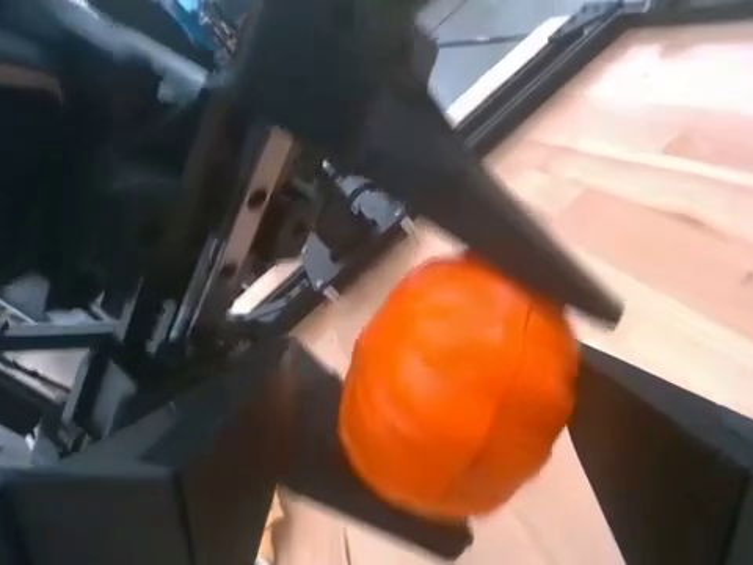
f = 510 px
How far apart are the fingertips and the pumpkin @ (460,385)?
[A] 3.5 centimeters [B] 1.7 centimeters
[B]
